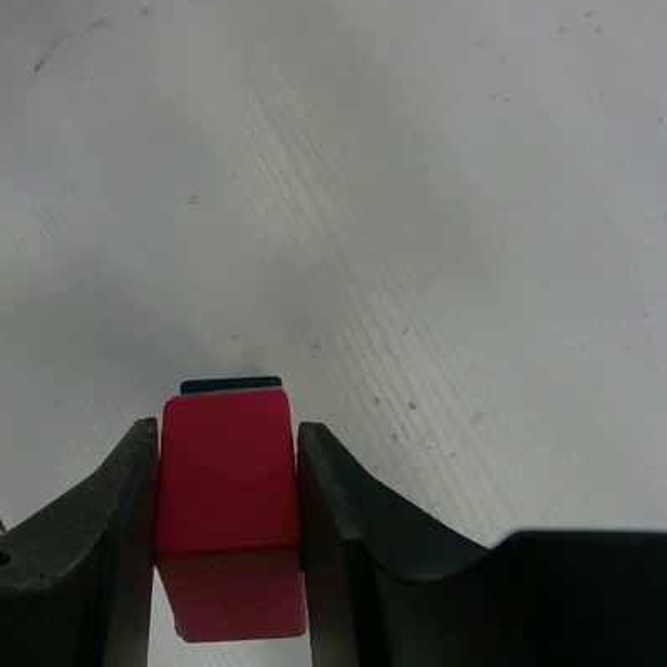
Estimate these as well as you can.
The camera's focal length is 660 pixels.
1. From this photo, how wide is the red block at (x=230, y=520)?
27 mm
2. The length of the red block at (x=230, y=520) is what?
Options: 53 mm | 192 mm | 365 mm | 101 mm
53 mm
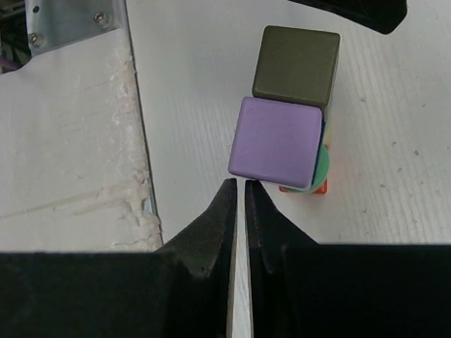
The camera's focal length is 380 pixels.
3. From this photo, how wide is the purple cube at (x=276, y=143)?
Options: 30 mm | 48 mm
30 mm
